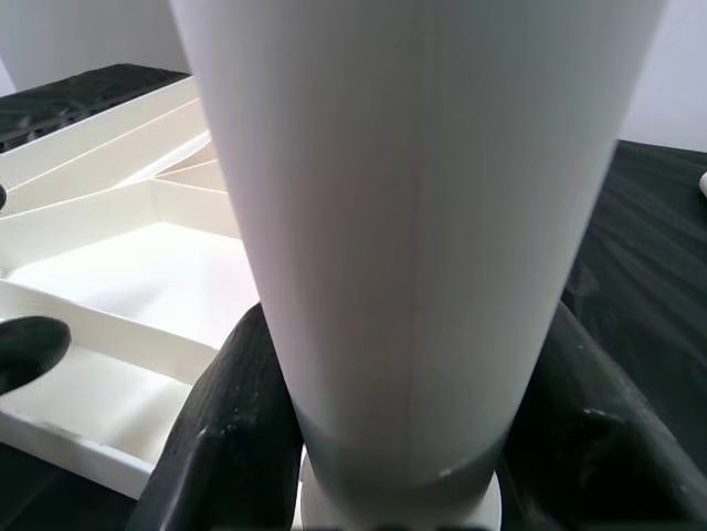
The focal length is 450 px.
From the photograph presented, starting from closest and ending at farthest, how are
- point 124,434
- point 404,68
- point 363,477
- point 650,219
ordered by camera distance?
point 404,68
point 363,477
point 124,434
point 650,219

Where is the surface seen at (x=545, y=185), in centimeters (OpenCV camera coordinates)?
(2.1, -0.8, 4.9)

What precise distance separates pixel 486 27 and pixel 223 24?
2.5 cm

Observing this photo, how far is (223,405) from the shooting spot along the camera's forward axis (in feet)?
0.189

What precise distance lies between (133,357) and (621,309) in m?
0.259

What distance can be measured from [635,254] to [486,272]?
0.301 meters

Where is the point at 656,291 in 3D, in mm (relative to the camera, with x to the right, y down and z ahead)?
(182, 19, 265)

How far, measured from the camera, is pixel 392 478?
2.39 inches

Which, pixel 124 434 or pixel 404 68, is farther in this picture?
pixel 124 434

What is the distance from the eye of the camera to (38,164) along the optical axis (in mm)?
308

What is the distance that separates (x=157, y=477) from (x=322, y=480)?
1.01 inches

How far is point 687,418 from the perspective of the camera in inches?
7.50

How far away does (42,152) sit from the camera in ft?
1.031

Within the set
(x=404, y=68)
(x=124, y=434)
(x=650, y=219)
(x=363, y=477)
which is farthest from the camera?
(x=650, y=219)

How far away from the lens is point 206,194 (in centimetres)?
28.9

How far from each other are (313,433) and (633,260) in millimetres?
299

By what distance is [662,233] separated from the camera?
12.80 inches

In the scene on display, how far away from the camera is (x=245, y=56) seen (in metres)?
0.044

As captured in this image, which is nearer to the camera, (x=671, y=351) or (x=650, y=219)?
(x=671, y=351)

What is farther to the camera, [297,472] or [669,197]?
[669,197]

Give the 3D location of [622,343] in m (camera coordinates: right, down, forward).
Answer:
(0.138, 0.042, 0.226)

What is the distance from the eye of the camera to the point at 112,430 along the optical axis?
183 mm

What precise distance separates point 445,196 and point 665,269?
305mm
